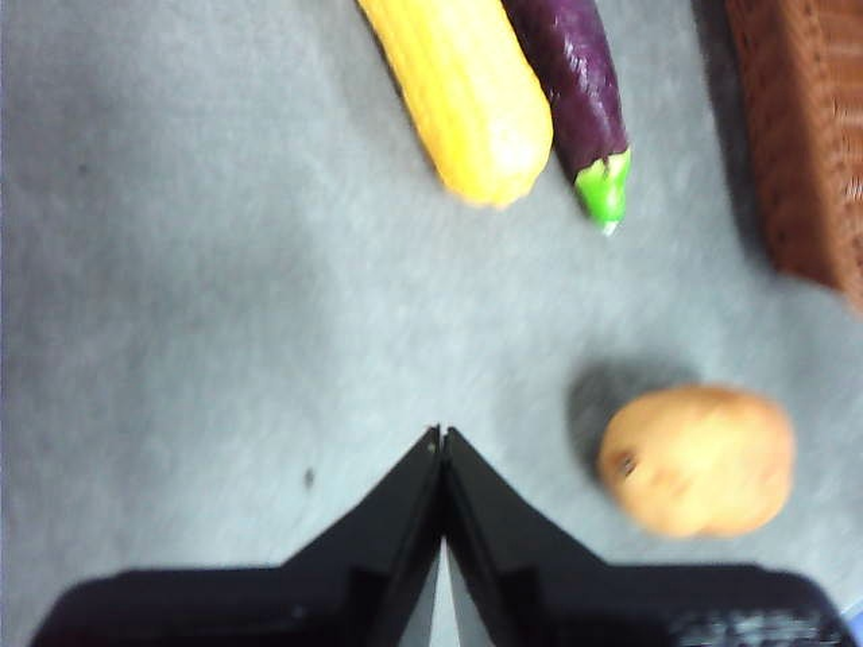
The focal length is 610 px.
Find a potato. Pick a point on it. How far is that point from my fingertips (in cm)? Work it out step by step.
Where the fingertips would meet: pixel (441, 447), depth ≈ 13.3 cm
Potato: pixel (697, 458), depth ≈ 21.8 cm
Ahead = object depth - fingertip depth = 21.8 - 13.3 = 8.5 cm
Right of the fingertips ≈ 9.1 cm
Down from the fingertips ≈ 2.1 cm
Total distance = √(ahead² + right² + down²) = √(8.5² + 9.1² + 2.1²) = 12.6 cm
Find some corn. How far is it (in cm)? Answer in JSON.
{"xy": [459, 95], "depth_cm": 20.8}
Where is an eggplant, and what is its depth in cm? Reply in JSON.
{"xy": [573, 81], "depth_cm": 24.3}
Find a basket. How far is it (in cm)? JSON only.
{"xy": [802, 135], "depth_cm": 30.7}
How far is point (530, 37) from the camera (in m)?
0.241
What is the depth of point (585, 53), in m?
0.240
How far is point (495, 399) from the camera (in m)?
0.237
